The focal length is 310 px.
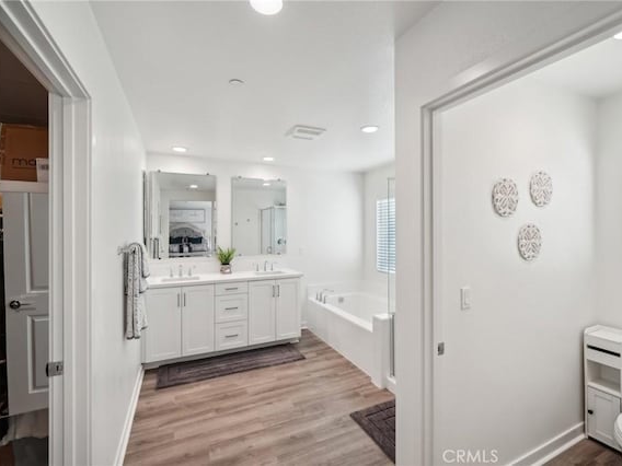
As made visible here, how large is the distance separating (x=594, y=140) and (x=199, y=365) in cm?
411

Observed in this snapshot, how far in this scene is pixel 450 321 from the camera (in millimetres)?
1564

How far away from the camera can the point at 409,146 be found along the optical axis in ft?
4.94

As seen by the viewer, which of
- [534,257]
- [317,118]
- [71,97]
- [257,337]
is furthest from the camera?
[257,337]

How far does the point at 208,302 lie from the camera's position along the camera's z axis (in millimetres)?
3518

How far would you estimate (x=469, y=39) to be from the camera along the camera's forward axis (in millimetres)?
1202

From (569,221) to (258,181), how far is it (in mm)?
3474

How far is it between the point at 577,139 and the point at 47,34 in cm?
290

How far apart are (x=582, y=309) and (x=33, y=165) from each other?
3.61 metres

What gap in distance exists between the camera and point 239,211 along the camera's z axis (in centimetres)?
427

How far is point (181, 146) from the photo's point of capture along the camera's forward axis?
3496 millimetres

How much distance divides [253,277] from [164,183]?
163 centimetres

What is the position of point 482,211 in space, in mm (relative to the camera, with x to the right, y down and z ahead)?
(963, -119, 1696)

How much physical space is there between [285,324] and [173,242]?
1752 millimetres

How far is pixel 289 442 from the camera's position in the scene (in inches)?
84.1

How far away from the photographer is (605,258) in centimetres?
219

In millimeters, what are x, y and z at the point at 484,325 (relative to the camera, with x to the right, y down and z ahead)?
(978, 521, 1700)

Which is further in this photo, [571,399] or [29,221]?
[571,399]

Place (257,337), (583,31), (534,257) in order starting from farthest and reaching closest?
1. (257,337)
2. (534,257)
3. (583,31)

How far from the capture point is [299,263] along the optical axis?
463 centimetres

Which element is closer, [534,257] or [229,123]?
[534,257]

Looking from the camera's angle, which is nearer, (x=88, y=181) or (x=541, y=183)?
(x=88, y=181)

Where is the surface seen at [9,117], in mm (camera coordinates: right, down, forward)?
(-2306, -883, 2382)
